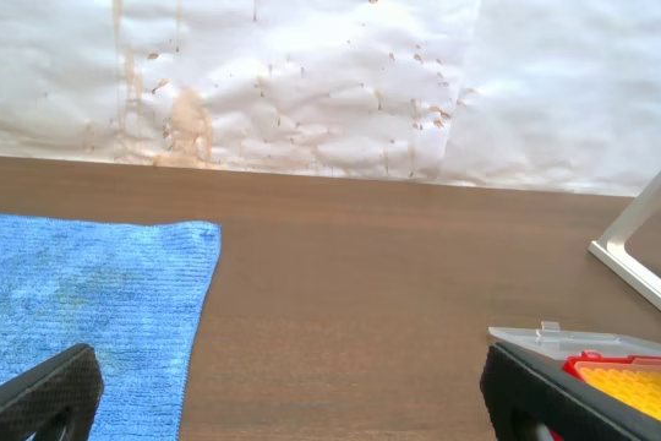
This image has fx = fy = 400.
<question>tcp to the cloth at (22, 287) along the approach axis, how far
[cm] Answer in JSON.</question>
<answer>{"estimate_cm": 20.4}</answer>
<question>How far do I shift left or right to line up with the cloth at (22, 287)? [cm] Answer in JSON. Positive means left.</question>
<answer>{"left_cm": 24.7}</answer>
